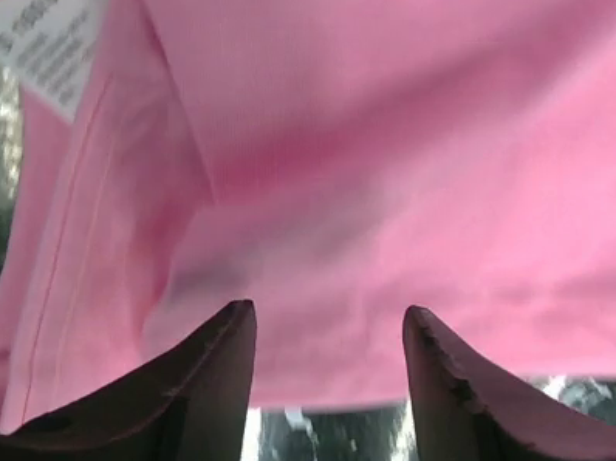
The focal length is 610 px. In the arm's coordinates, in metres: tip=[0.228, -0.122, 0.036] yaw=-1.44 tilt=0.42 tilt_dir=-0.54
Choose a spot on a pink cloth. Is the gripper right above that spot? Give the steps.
Pink cloth: pixel (517, 101)
Going straight down, the gripper lands at: (308, 275)
Offset right in the image ≈ 0.056 m
Offset up in the image ≈ 0.045 m
Image right, in the arm's axes = (cos(yaw), sin(yaw)) = (cos(-1.44), sin(-1.44)) = (0.130, -0.991)
Image up, in the arm's axes = (-sin(yaw), cos(yaw)) = (0.991, 0.130)
Move = offset right · image right + offset up · image up = 0.056 · (0.130, -0.991) + 0.045 · (0.991, 0.130) = (0.052, -0.050) m
New position = tip + move = (0.228, -0.122) + (0.052, -0.050) = (0.280, -0.172) m
Distance to move = √(0.052² + (-0.050)²) = 0.072 m
Lined up (within 0.02 m)? 0.072 ≥ 0.02, so no
